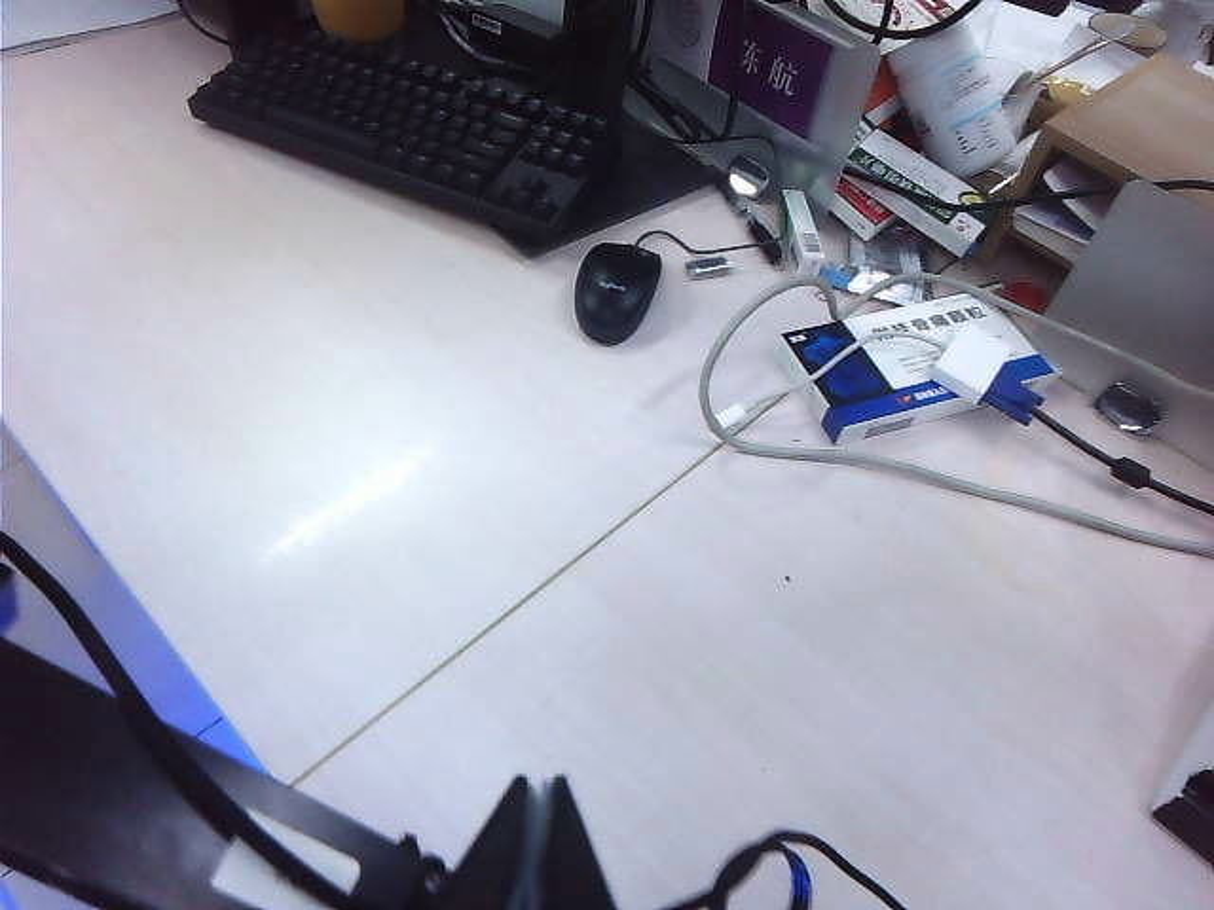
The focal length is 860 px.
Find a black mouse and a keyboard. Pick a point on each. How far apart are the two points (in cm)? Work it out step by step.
Black mouse: pixel (617, 291), depth ≈ 64.4 cm
Keyboard: pixel (408, 124), depth ≈ 73.6 cm
Gap in the image plane ≈ 23.8 cm
Depth gap = 73.6 - 64.4 = 9.2 cm
Total distance = √(gap in the image plane² + depth gap²) = √(23.8² + 9.2²) = 25.5 cm
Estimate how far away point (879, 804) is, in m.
0.46
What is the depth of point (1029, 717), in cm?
49.8
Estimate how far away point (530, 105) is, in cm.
74.8
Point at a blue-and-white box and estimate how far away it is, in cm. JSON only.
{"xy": [909, 370], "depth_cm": 63.6}
